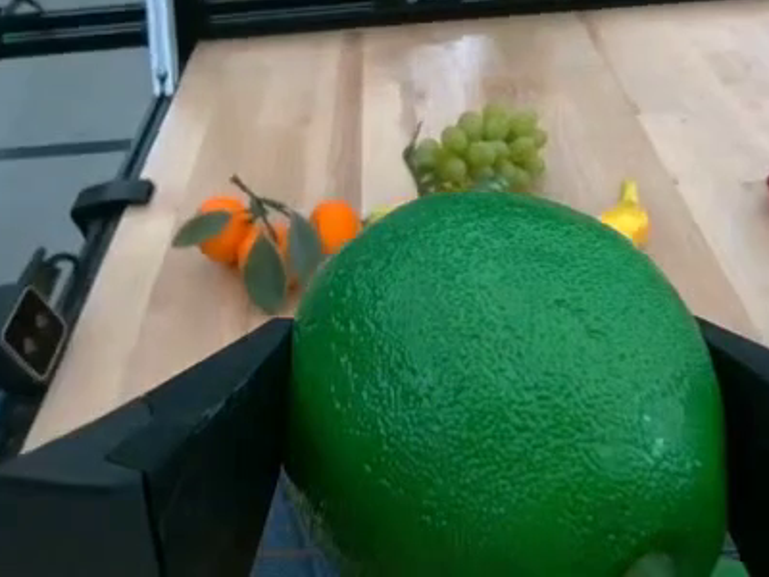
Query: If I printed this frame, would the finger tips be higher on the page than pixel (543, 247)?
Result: no
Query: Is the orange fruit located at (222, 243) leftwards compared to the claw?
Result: yes
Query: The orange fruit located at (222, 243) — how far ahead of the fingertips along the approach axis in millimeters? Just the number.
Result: 274
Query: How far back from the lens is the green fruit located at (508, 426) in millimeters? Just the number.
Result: 69
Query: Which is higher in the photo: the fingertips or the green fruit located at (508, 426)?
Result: the fingertips
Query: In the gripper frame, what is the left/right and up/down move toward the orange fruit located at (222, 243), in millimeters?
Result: left by 138, then down by 90
